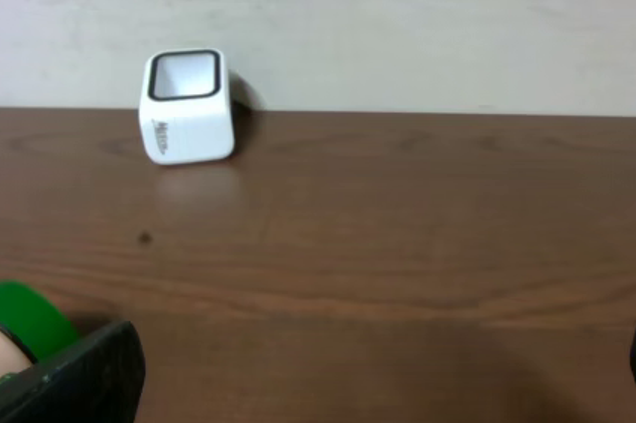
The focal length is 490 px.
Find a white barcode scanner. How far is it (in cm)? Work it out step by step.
Pixel: (183, 101)
Opposite edges: (138, 111), (229, 102)
Size in the image = sqrt((229 - 138)^2 + (111 - 102)^2) = 91 px
Real size: about 8.6 cm
Distance = focal length * real size / size in the image = 490 * 8.6 / 91 = 46.3 cm
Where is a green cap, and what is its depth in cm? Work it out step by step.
Pixel: (11, 303)
Opposite edges: (12, 333), (40, 294)
Size in the image = sqrt((40 - 12)^2 + (333 - 294)^2) = 48 px
Real size: about 2.4 cm
Distance = focal length * real size / size in the image = 490 * 2.4 / 48 = 24.5 cm
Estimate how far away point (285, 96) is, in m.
0.597
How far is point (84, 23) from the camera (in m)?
0.569
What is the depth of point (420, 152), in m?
0.514
